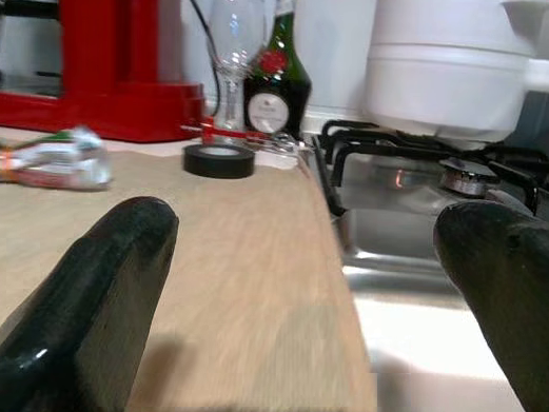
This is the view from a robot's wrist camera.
Please estimate how far point (481, 108) lies from point (269, 330). Answer in cm. Format: JSON
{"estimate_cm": 37.3}
Please give distance of point (114, 265) from point (70, 185). Answer in cm. Format: JSON
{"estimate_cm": 24.2}
In this picture, how far from the camera is point (348, 118) in cm? Format: JSON
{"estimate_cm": 65.1}
How long would a straight line from point (464, 18) to point (348, 118) be in cm? Format: JSON
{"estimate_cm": 25.6}
At what distance from the camera does point (464, 18) appear in cm? Format: JSON
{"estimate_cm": 41.1}
